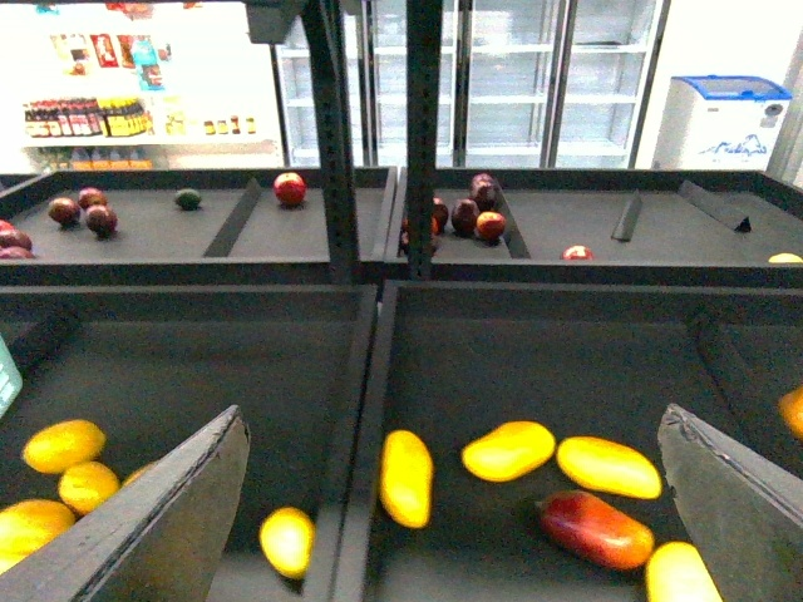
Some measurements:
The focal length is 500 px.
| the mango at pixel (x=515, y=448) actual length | 5 inches |
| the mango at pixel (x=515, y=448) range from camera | 25 inches |
